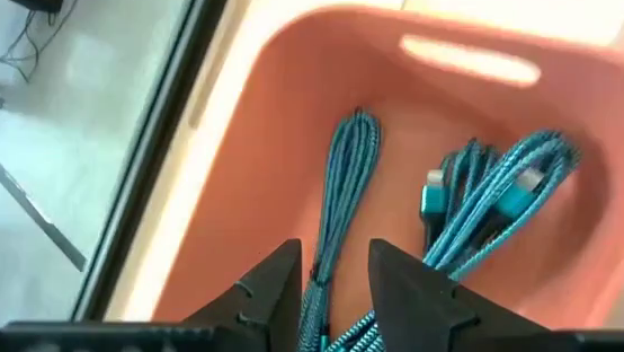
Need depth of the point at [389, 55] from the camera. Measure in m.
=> 0.152 m
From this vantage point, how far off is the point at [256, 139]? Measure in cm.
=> 15.5 cm
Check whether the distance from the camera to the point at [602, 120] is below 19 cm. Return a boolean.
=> true
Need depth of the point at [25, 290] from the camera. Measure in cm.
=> 192.4 cm
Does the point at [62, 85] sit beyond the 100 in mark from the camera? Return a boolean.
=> false
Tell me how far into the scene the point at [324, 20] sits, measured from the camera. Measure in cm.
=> 13.9 cm
